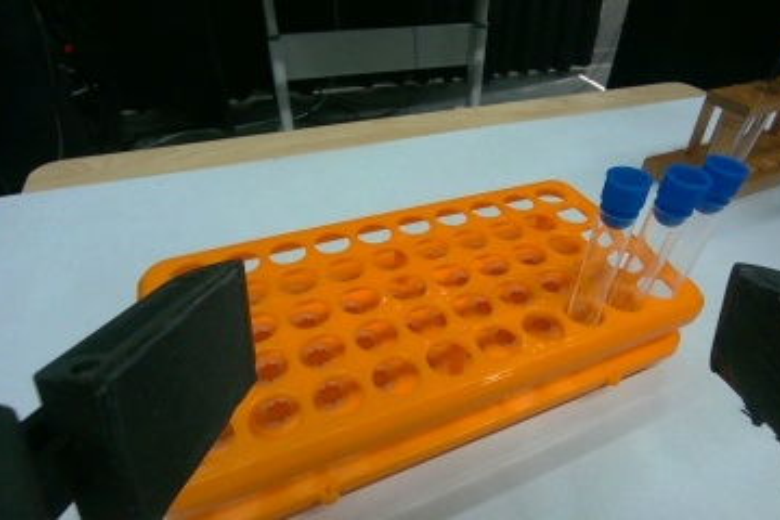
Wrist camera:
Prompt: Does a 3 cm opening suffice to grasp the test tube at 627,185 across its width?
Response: yep

